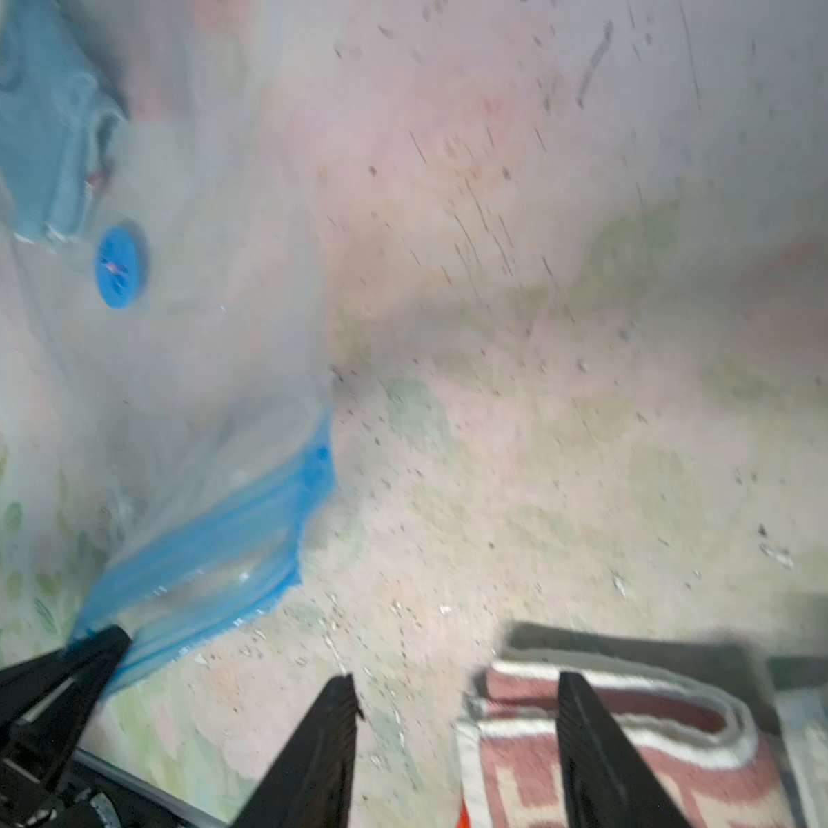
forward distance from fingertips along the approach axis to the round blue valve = 31.3 centimetres.
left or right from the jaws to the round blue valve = Left.
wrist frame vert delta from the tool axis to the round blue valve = 4.2 centimetres up.
